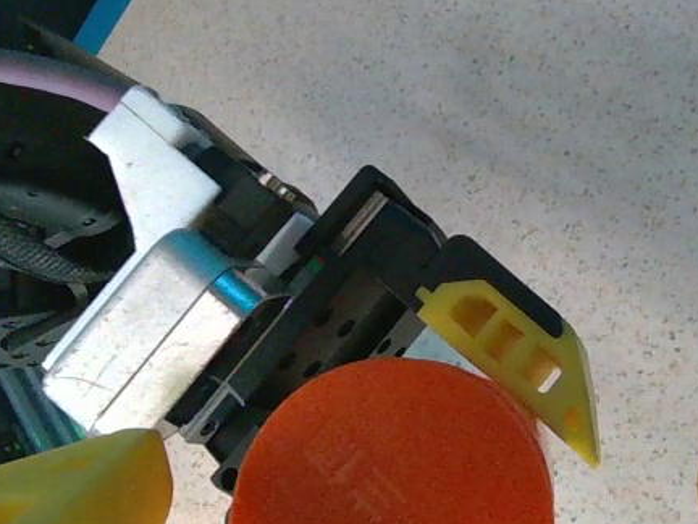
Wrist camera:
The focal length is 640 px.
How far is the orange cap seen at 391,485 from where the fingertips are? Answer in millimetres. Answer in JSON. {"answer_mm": 8}
